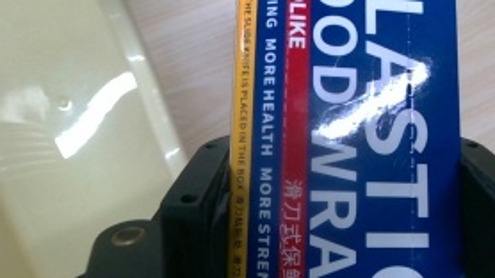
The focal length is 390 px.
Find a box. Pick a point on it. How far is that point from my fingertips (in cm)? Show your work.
Where the fingertips would meet: pixel (334, 161), depth ≈ 11.2 cm
Box: pixel (348, 277), depth ≈ 8.4 cm
Ahead = object depth − fingertip depth = 8.4 − 11.2 = -2.8 cm
Right of the fingertips ≈ 0.0 cm
Down from the fingertips ≈ 2.4 cm
Total distance = √(ahead² + right² + down²) = √((-2.8)² + 0.0² + 2.4²) = 3.7 cm
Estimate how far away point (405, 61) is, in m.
0.094
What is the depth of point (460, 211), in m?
0.089
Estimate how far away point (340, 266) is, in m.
0.085
